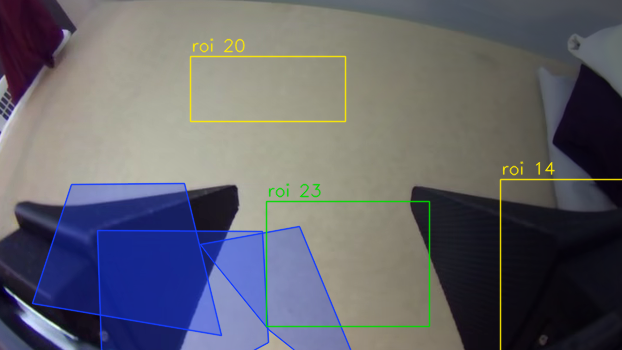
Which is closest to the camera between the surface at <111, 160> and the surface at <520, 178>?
The surface at <520, 178>.
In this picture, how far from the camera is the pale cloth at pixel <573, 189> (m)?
0.208 meters.
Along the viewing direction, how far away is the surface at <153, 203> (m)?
0.068 meters.
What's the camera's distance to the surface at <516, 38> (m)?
0.397 meters.
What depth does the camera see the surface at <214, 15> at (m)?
0.416 meters.
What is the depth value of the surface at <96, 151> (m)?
0.343 meters.
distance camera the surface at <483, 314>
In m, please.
0.063 meters.
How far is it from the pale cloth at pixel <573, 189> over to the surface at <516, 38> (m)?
0.342 meters.
